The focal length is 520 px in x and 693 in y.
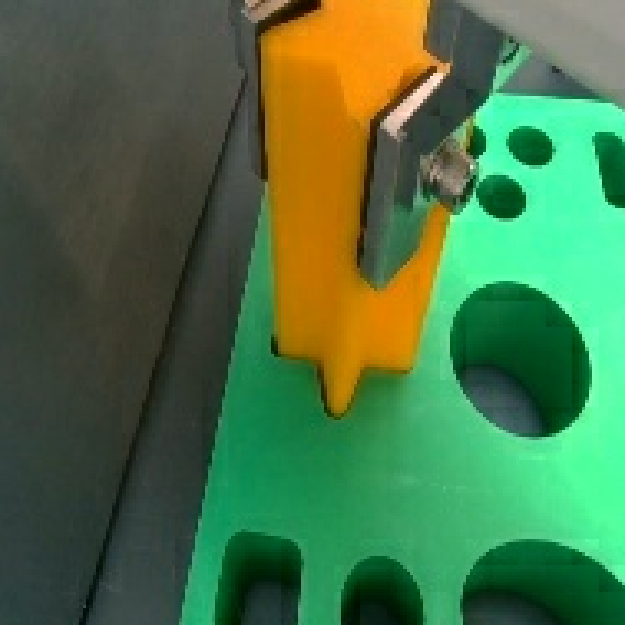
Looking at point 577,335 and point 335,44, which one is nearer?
point 335,44

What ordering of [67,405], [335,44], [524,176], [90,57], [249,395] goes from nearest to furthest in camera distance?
[335,44] < [249,395] < [67,405] < [524,176] < [90,57]

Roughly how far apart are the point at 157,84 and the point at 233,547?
0.694 ft

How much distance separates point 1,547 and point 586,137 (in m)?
0.295

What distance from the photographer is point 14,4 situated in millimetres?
244

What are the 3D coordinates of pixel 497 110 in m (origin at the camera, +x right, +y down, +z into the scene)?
(0.095, -0.078, 0.267)

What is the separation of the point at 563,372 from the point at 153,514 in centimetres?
18.6

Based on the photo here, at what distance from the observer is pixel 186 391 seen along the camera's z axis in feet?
0.852

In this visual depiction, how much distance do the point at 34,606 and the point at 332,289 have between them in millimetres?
153

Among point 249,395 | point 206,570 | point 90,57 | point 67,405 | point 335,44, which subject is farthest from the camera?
point 90,57

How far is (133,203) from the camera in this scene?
0.895 ft

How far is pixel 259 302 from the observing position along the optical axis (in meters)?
0.220

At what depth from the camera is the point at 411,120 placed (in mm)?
118

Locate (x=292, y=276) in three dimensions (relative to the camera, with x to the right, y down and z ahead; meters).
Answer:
(-0.007, -0.009, 0.172)

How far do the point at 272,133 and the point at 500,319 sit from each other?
0.139 metres

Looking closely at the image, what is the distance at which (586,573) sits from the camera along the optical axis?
0.580 ft

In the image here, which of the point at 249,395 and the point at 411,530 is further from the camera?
the point at 249,395

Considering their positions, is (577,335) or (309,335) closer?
(309,335)

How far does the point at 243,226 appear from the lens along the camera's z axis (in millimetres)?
306

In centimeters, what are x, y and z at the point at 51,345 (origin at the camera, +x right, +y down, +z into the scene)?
(-11.6, 1.1, 22.6)

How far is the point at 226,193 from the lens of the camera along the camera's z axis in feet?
1.046

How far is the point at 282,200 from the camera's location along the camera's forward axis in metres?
0.152

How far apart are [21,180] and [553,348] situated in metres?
0.244
